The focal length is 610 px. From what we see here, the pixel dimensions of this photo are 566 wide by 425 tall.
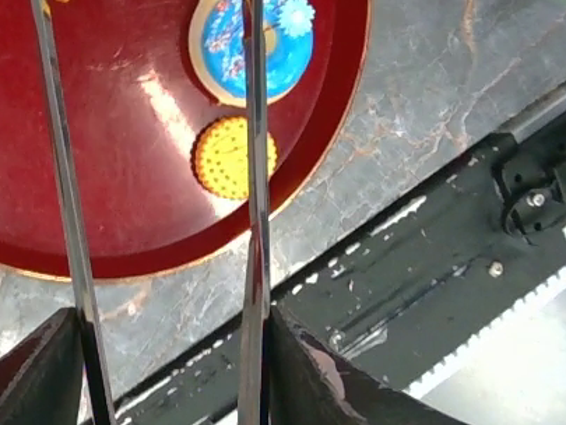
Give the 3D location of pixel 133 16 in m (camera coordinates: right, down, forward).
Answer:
(-0.083, -0.108, 0.329)

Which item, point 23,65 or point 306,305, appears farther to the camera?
point 306,305

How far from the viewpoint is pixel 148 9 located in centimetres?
33.1

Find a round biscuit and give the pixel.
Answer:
[235, 157]

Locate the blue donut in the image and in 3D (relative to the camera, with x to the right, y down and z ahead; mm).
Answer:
(289, 53), at (2, -85, 337)

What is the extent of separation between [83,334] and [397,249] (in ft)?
1.026

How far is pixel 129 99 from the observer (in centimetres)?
33.3

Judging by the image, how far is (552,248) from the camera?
1.550ft

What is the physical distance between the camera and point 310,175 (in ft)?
1.180

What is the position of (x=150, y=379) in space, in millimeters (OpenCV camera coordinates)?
(-84, 105, 369)

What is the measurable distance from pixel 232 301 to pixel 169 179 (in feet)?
0.290

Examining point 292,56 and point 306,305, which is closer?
point 292,56

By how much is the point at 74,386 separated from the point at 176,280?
0.240m

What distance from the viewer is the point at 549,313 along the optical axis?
0.483 metres

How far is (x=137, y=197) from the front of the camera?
343 mm

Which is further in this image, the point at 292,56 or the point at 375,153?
the point at 375,153

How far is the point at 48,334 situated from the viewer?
113 millimetres

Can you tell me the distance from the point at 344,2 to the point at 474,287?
8.50 inches

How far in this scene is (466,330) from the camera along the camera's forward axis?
0.452m
